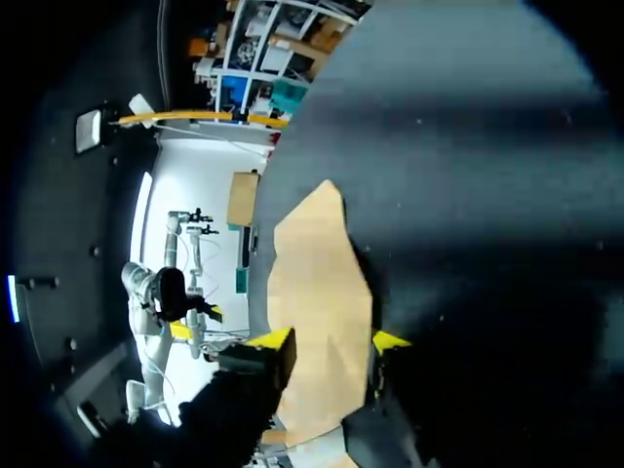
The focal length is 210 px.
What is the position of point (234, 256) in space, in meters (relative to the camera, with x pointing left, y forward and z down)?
(1.407, 2.906, 0.103)

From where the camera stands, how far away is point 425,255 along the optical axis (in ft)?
0.262

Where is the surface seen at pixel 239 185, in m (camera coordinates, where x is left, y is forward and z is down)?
(0.572, 1.208, -0.423)

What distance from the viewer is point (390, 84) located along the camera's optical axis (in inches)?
3.82

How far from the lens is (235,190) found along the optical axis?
3.988 feet

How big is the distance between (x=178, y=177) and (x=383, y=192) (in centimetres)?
365.8

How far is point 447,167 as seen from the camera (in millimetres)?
69

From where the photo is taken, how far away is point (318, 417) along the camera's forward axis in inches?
5.95

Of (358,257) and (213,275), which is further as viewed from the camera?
(213,275)

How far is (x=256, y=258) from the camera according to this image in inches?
22.09

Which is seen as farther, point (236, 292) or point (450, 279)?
point (236, 292)

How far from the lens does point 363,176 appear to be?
12.5 centimetres

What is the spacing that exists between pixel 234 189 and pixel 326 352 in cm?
132.2

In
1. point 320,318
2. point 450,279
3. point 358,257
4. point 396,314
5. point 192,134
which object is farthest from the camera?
point 192,134

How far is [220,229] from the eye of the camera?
284.8cm

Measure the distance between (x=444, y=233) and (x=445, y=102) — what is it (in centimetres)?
6.3

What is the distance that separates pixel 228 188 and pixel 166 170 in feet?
4.114

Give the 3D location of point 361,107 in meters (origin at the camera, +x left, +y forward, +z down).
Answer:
(-0.027, 0.128, -0.110)

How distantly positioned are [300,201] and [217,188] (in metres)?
3.289

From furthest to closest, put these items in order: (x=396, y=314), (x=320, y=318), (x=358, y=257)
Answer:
(x=320, y=318) → (x=358, y=257) → (x=396, y=314)

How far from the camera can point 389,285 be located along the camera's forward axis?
0.324 ft

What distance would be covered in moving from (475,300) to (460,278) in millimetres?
11

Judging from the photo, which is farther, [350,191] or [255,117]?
[255,117]
